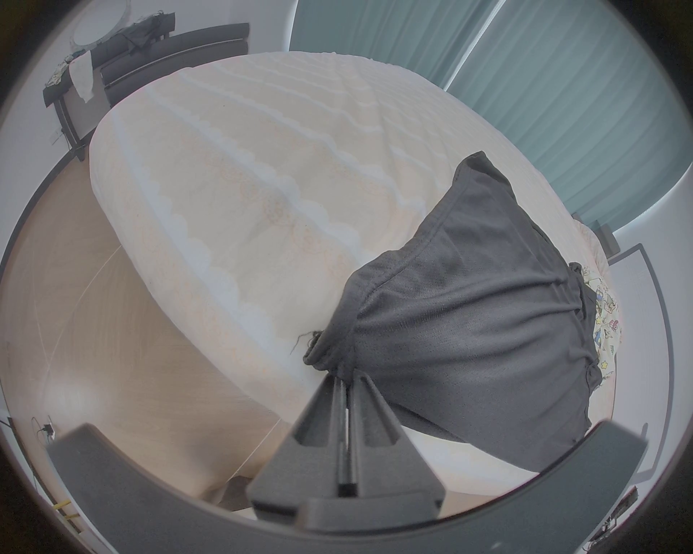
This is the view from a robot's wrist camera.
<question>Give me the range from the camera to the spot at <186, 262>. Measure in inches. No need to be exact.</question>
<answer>4 inches</answer>
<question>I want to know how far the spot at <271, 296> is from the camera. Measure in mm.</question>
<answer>99 millimetres</answer>
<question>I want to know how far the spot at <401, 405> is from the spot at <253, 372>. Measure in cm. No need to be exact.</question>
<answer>9 centimetres</answer>
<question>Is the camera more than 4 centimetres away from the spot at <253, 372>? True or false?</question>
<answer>True</answer>
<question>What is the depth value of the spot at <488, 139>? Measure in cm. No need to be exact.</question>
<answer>43 centimetres</answer>
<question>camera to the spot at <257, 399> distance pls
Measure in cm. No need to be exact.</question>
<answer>9 centimetres</answer>
